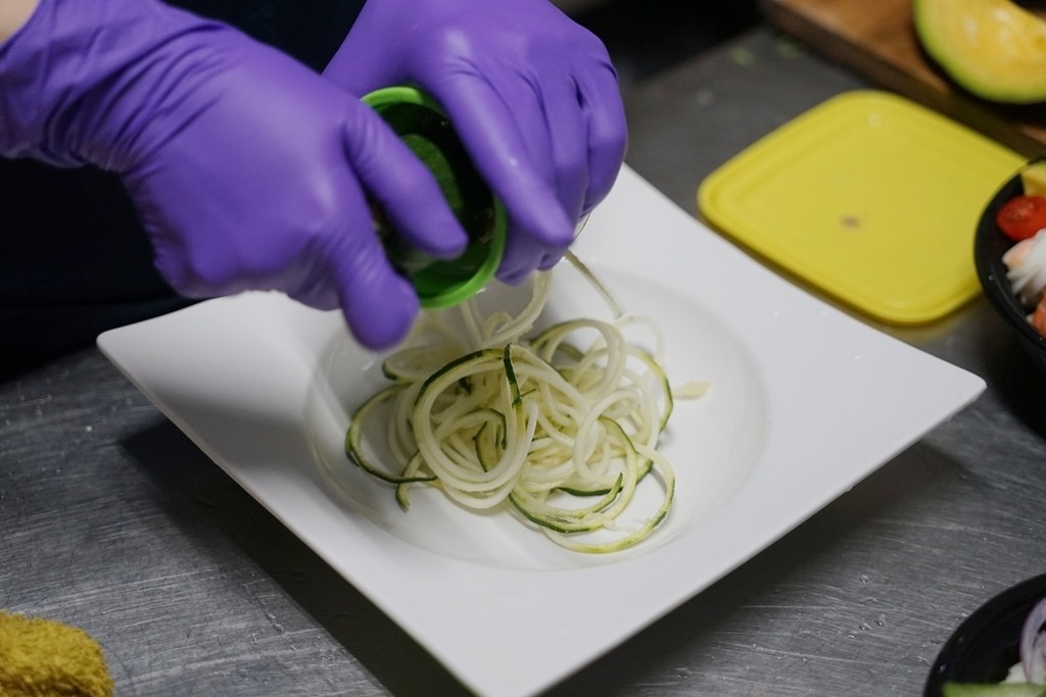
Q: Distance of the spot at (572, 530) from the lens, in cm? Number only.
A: 60.4
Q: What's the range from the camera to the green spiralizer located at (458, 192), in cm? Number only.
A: 56.5
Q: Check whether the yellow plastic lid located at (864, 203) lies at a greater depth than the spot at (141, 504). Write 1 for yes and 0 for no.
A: 1
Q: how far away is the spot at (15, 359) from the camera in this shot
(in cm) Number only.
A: 69.7
